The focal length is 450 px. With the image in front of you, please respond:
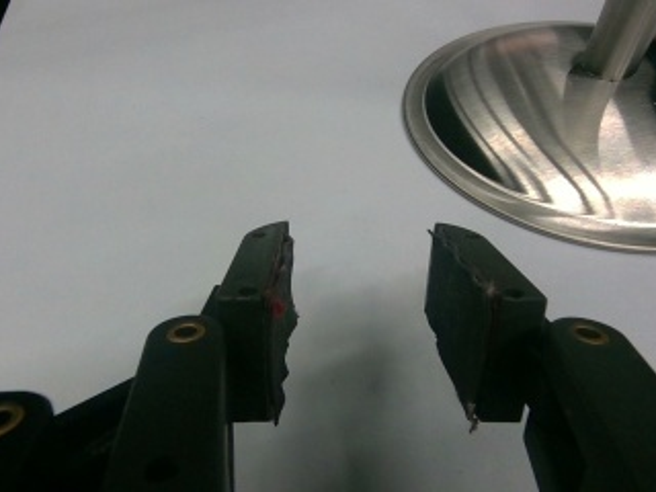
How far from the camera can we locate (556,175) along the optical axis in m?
0.153

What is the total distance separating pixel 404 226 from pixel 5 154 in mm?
175

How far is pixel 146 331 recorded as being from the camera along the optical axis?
0.429 feet

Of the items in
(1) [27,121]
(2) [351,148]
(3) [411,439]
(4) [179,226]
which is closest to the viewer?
(3) [411,439]

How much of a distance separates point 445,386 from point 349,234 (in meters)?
0.057

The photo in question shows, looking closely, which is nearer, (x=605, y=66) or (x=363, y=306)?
(x=363, y=306)

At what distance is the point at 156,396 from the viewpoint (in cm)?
5.1

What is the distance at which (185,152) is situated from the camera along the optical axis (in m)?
0.183

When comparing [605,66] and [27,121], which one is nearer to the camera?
[605,66]

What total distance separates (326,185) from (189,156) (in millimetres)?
60

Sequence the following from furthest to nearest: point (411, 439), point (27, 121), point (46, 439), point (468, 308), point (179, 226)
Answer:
1. point (27, 121)
2. point (179, 226)
3. point (411, 439)
4. point (468, 308)
5. point (46, 439)

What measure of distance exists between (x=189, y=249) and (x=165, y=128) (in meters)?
0.074

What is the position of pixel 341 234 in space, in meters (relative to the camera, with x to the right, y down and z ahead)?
(0.004, -0.004, 0.149)

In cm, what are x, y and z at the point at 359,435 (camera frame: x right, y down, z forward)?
(0.8, 4.6, 10.8)

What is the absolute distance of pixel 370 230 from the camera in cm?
14.9

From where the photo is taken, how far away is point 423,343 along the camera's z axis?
12.3 centimetres

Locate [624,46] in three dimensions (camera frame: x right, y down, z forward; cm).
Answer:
(10.2, -6.9, 15.4)

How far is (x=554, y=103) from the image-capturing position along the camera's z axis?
0.175m

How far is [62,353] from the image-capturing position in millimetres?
128

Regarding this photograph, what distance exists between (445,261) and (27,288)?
0.442 ft

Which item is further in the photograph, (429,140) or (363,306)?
(429,140)

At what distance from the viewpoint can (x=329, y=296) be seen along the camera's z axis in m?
0.134

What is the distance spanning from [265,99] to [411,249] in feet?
0.349
